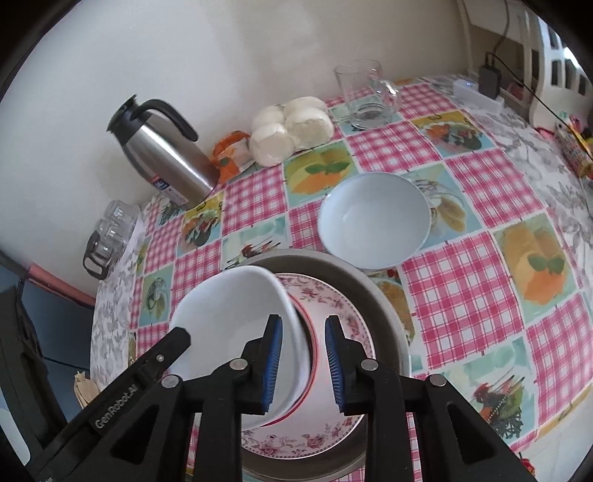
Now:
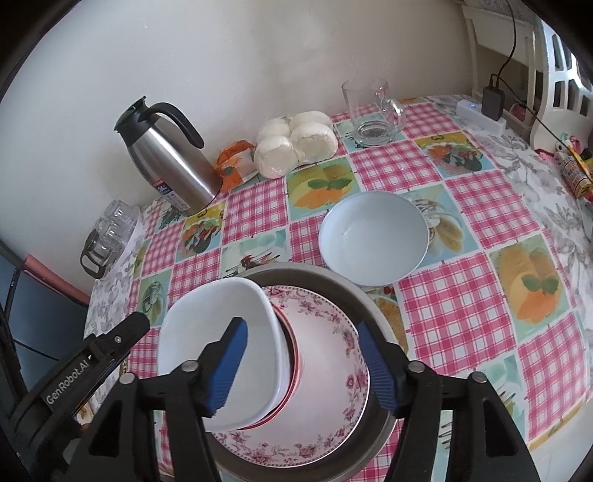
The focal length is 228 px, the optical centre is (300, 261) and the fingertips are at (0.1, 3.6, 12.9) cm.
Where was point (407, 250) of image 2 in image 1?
[409, 231]
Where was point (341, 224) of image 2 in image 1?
[341, 208]
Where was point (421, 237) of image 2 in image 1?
[423, 217]
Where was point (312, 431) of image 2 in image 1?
[319, 421]
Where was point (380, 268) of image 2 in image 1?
[382, 251]
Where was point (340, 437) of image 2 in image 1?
[348, 426]
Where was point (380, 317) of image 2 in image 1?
[384, 302]
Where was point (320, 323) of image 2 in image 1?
[323, 309]
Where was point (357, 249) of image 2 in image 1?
[358, 232]
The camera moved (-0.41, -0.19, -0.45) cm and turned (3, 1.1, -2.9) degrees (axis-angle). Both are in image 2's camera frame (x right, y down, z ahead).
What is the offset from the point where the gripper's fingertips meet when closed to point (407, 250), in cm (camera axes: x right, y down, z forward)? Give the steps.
In image 1: (409, 231)
Lens distortion: small
With the camera's turn undone = (409, 231) rotated by (-3, -1.1, 2.9) degrees = (404, 249)
Disparity in x = 404 - 407 = -3 px, too small to triangulate
Depth ≈ 21.7 cm
Right of the camera ≈ 11.0 cm
Down from the camera ≈ -1.2 cm
From the fingertips = (right, down, depth) - fingertips = (11.0, -1.2, 21.7) - (0.1, 3.6, 12.9) = (10.9, -4.8, 8.8) cm
Between the fingers? no
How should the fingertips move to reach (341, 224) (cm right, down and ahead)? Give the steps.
In image 1: (341, 208)
Lens distortion: small
With the camera's turn undone = (341, 208) rotated by (-3, -1.1, 2.9) degrees = (338, 223)
Disparity in x = 338 - 341 = -3 px, too small to triangulate
Depth ≈ 25.3 cm
Right of the camera ≈ 4.7 cm
Down from the camera ≈ -4.1 cm
From the fingertips = (right, down, depth) - fingertips = (4.7, -4.1, 25.3) - (0.1, 3.6, 12.9) = (4.6, -7.7, 12.4) cm
Between the fingers? no
